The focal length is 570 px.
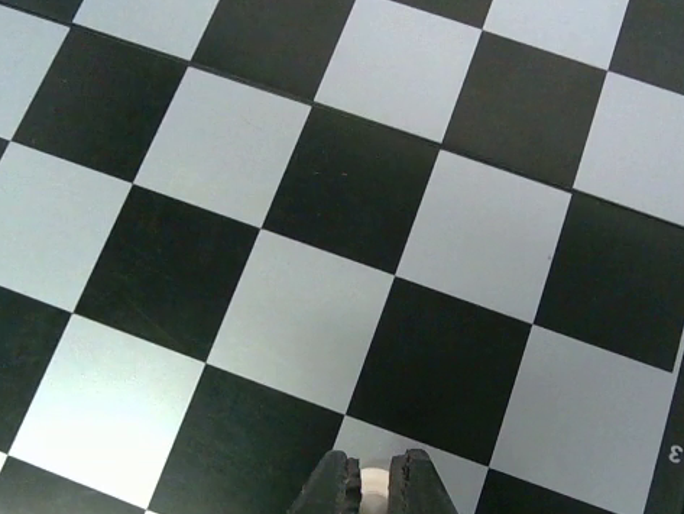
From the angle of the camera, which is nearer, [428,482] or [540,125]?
[428,482]

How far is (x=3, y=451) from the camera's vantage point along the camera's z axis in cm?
11.8

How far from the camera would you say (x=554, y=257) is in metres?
0.124

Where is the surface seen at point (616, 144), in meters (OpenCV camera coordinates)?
(0.064, -0.026, 0.130)

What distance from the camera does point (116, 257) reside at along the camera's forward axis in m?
0.128

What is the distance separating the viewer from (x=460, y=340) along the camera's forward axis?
0.120 m

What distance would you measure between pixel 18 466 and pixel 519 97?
0.449 ft

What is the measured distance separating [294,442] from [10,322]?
6.7cm

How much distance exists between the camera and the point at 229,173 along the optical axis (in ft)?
0.432

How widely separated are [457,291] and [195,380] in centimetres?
5.9

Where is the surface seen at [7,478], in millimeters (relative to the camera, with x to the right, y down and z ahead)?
(-69, 46, 117)

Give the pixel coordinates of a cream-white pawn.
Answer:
(373,484)

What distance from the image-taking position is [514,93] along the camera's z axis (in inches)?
5.26

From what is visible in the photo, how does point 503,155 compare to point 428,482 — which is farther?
point 503,155

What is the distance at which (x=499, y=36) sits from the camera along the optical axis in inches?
5.41

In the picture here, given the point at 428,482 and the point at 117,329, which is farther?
the point at 117,329

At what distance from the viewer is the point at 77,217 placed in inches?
5.14

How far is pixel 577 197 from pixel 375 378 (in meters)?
0.061
